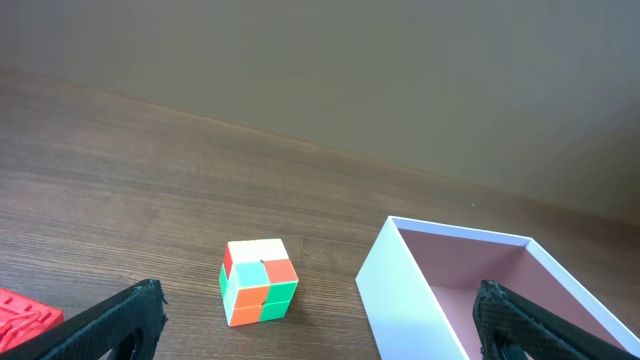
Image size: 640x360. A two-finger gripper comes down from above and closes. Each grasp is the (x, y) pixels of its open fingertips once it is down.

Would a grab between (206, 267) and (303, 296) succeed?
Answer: Yes

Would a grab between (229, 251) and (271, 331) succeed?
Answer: Yes

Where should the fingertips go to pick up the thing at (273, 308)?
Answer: [[221, 261], [291, 313]]

